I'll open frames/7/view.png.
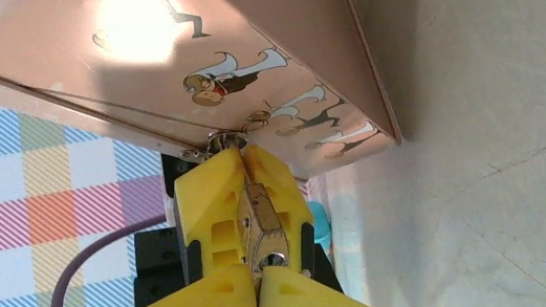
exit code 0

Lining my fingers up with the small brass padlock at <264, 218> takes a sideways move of 3 mm to the right.
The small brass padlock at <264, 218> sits 137 mm from the camera.
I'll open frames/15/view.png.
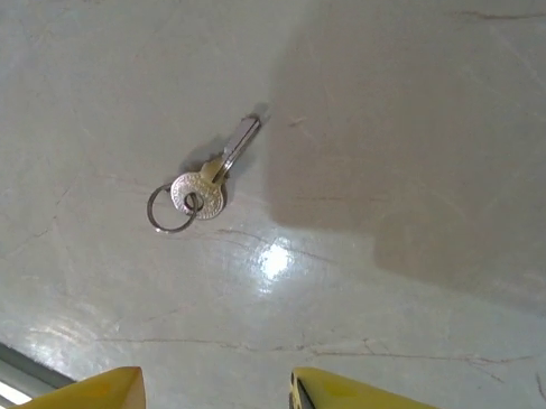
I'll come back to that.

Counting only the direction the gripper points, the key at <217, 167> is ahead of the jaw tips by 47 mm.
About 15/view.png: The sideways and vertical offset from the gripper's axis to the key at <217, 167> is 0 mm to the right and 33 mm up.
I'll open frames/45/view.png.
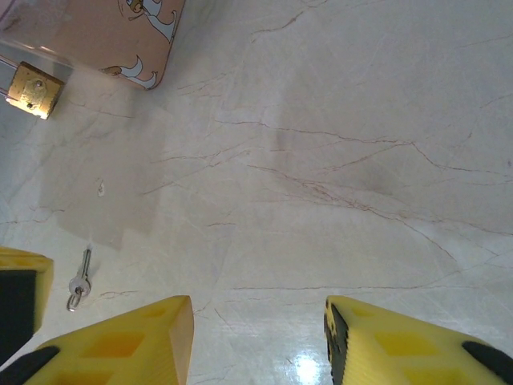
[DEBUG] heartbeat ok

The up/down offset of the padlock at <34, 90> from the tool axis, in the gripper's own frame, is 43 mm up.
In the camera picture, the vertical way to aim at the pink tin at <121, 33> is up.
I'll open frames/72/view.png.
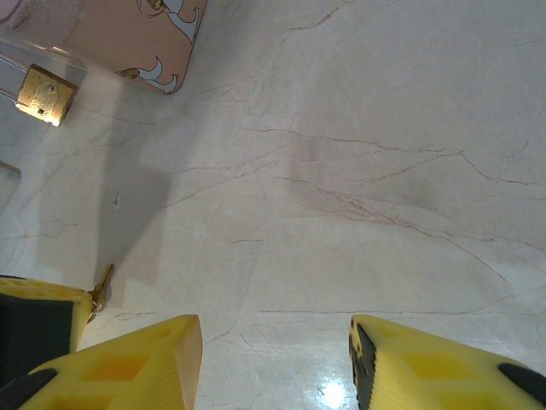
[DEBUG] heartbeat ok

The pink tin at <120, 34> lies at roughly 143 mm from the camera.
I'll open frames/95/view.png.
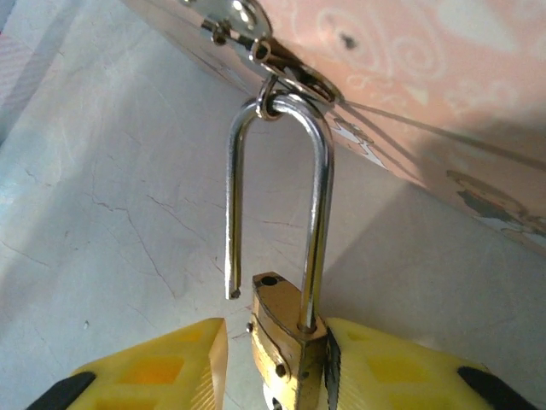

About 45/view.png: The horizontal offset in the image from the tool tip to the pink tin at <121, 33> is 67 mm to the left.
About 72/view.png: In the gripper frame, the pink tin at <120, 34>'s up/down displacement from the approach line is 76 mm up.
